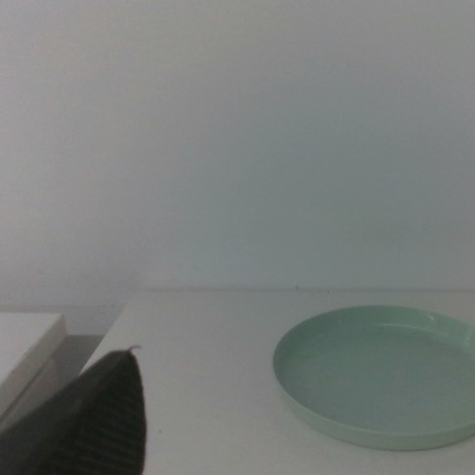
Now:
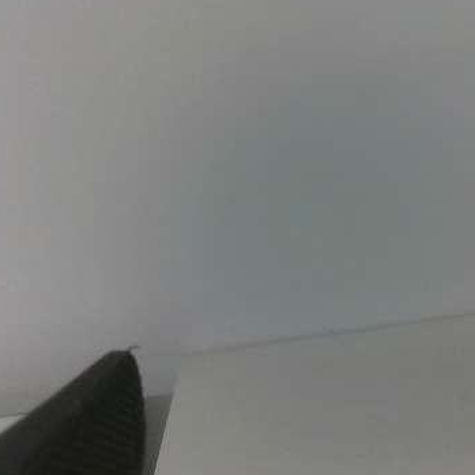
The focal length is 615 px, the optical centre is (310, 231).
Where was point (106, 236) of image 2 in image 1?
[88, 131]
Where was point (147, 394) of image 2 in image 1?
[89, 325]
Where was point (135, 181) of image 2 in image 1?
[130, 76]
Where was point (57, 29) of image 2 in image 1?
out of view
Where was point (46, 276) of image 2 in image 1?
[17, 166]
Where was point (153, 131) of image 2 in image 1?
[159, 25]
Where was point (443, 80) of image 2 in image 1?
[445, 25]
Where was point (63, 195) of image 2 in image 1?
[55, 77]
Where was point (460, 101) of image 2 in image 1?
[459, 49]
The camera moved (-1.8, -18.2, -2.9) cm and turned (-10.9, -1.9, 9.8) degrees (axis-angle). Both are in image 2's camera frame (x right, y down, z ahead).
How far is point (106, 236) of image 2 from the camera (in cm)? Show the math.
Same point in image 1: (88, 131)
Lens distortion: small
Corrected for the turn = (88, 131) rotated by (10.9, 1.9, -9.8) degrees = (77, 48)
Disparity in y = 48 - 236 = -188 px
Pixels from centre = 48 - 231 = -183 px
Depth = (focal length × move down - pixels from centre × move ahead) / disparity = (615 × (-18.2) - (-183) × (-2.9)) / (-188) = (-11193 - 530.7) / (-188) = -11723.7 / (-188) = 62.4 cm
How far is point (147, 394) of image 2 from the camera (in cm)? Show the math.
Same point in image 1: (89, 325)
Lens distortion: small
Corrected for the turn = (89, 325) rotated by (10.9, 1.9, -9.8) degrees = (124, 241)
Disparity in y = 241 - 394 = -153 px
Pixels from centre = 241 - 231 = 10 px
Depth = (focal length × move down - pixels from centre × move ahead) / disparity = (615 × (-18.2) - 10 × (-2.9)) / (-153) = (-11193 - (-29)) / (-153) = -11164 / (-153) = 73.0 cm
